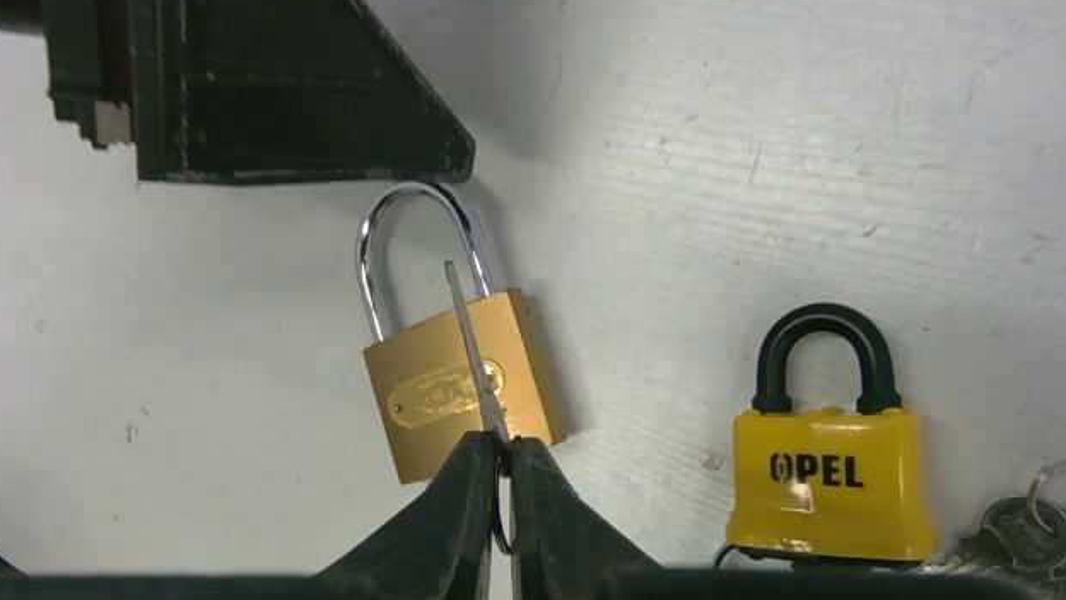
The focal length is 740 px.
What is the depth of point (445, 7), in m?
0.25
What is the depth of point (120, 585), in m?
0.03
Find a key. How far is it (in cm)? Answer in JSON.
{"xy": [1036, 544], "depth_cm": 18.0}
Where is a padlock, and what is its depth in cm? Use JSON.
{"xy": [825, 476], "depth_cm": 17.9}
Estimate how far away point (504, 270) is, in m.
0.25
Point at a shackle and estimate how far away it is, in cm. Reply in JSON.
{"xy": [836, 318], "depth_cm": 18.9}
